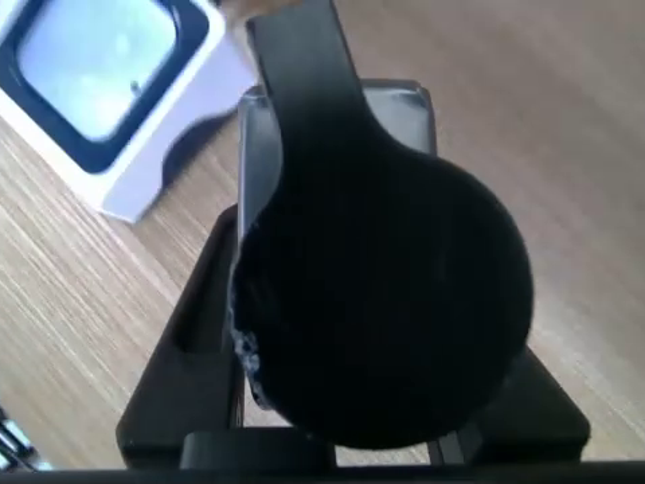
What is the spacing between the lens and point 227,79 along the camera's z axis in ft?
0.685

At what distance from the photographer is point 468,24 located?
0.209m

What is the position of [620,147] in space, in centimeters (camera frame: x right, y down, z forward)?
(12.9, -4.1, 20.3)

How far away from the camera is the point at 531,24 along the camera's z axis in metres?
0.208

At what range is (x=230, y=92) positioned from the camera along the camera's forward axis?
21.3 cm

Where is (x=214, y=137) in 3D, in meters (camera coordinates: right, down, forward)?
(-0.054, -0.053, 0.217)

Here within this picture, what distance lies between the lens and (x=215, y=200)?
0.213 m

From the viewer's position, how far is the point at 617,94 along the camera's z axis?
205mm

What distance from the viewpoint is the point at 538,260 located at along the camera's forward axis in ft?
0.659

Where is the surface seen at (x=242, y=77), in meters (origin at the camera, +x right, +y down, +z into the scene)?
(-0.040, -0.081, 0.214)

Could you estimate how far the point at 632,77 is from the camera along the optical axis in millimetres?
205

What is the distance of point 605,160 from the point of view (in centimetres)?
20.3
